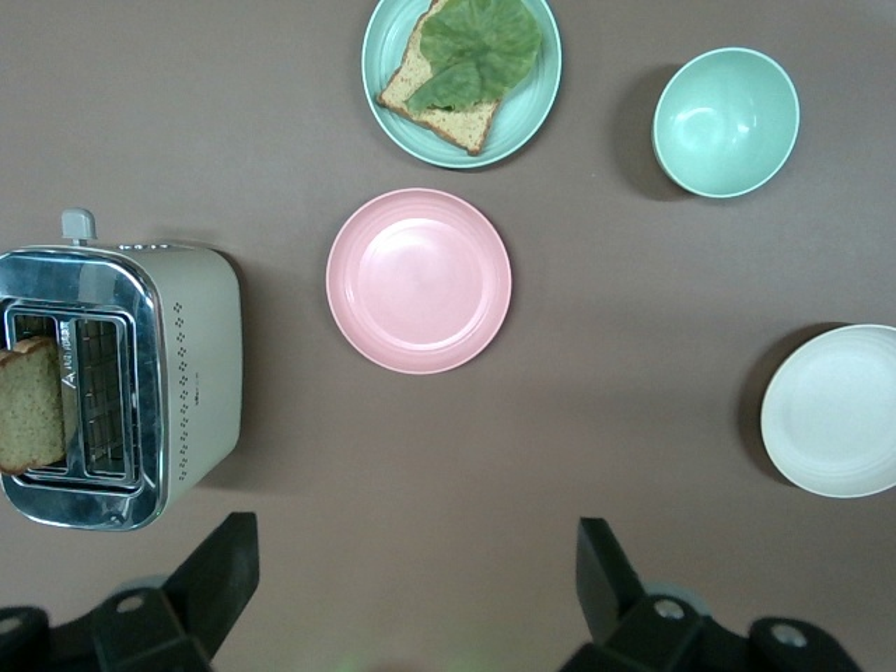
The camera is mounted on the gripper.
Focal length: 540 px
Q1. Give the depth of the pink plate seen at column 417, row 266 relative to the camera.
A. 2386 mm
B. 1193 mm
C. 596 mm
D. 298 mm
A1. C

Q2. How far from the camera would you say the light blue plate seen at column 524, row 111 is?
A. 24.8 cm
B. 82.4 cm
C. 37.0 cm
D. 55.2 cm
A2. D

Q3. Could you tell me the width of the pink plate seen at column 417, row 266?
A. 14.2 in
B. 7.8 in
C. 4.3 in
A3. B

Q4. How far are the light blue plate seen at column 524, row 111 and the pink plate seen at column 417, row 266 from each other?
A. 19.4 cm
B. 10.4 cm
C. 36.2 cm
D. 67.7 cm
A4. A

